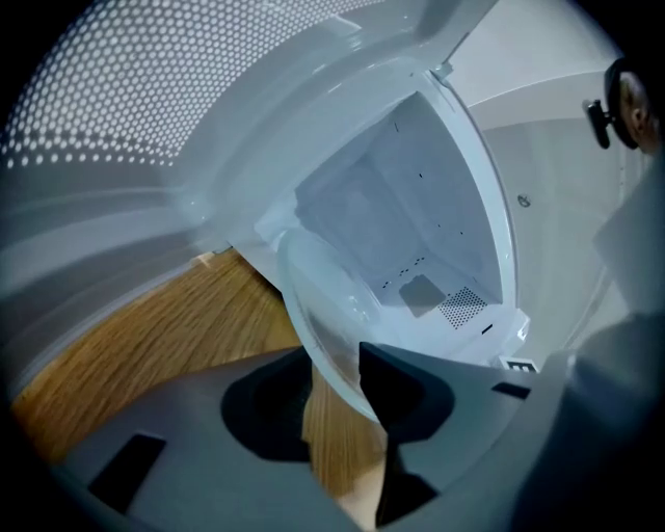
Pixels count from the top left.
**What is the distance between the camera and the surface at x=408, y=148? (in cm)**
15cm

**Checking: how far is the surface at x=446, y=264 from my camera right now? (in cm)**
29cm

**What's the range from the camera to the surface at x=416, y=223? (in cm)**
33cm

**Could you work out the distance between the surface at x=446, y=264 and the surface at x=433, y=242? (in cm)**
6cm

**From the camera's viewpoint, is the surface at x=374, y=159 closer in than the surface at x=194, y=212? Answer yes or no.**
no

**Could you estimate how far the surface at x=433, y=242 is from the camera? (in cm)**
32cm

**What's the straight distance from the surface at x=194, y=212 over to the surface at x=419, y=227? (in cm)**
39cm

